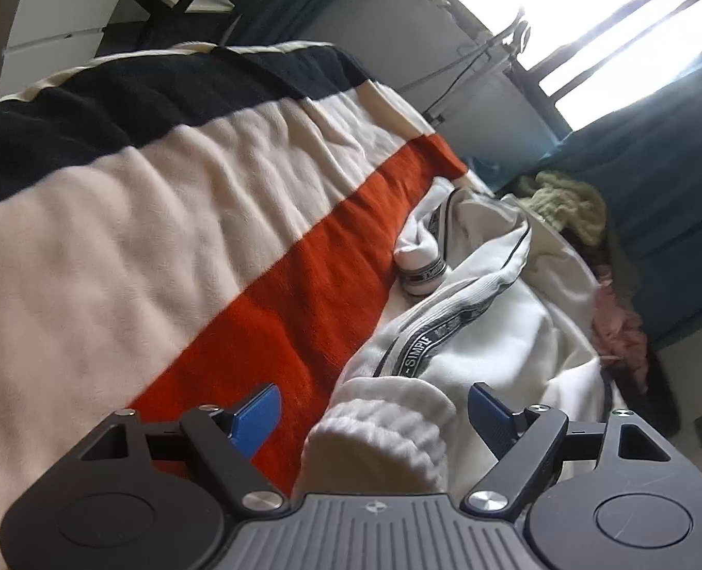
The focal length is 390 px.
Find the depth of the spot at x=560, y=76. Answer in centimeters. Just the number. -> 148.0
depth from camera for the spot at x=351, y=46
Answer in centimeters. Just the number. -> 159.7
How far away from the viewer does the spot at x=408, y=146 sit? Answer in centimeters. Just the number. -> 53.9
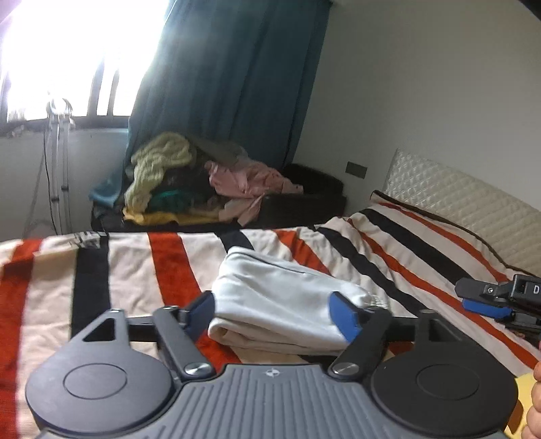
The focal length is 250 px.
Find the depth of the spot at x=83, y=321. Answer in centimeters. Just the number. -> 35.5
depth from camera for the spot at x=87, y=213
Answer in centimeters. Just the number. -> 135.6
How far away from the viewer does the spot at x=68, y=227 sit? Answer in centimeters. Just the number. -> 123.8
